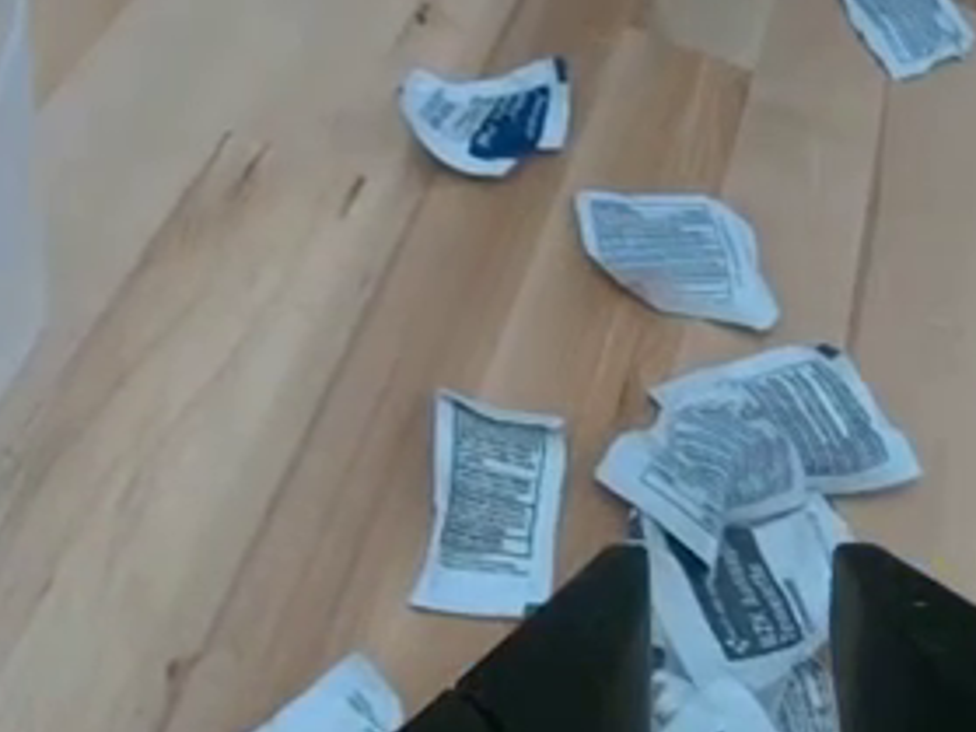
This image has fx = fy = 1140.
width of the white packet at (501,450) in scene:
28mm
